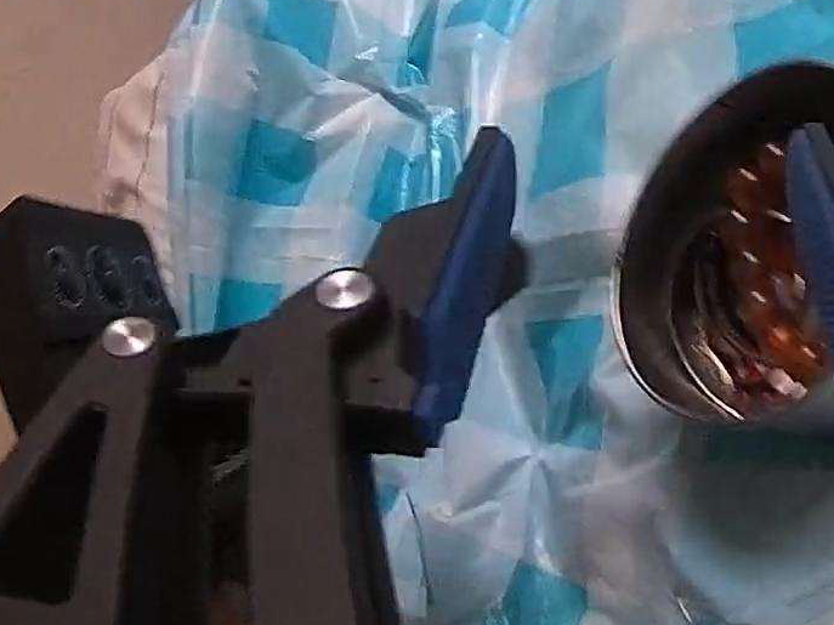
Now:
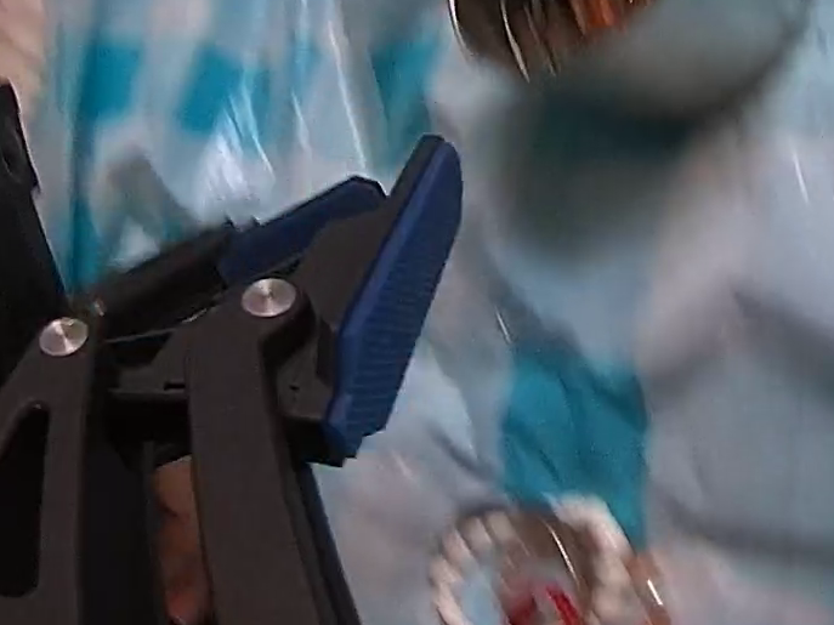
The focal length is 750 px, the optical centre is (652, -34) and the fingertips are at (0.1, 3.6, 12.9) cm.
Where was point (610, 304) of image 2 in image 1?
[797, 606]
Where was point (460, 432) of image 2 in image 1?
out of view
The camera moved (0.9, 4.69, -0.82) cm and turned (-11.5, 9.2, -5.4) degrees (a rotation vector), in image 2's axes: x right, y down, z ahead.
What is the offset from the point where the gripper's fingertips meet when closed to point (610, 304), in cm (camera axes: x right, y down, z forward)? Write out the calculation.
In image 1: (797, 606)
Lens distortion: too large to triangulate
Depth by eye ≈ 17.8 cm
Right of the camera ≈ -1.1 cm
Down from the camera ≈ 8.6 cm
From the fingertips = (right, down, depth) − fingertips = (-1.1, 8.6, 17.8) − (0.1, 3.6, 12.9) = (-1.2, 5.0, 4.9) cm
Between the fingers? no
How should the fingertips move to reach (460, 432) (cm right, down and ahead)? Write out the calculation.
In image 1: out of view, so can't triangulate
Depth by eye ≈ 19.5 cm
Right of the camera ≈ -6.0 cm
Down from the camera ≈ 14.5 cm
From the fingertips = (right, down, depth) − fingertips = (-6.0, 14.5, 19.5) − (0.1, 3.6, 12.9) = (-6.1, 10.9, 6.6) cm
Between the fingers? no
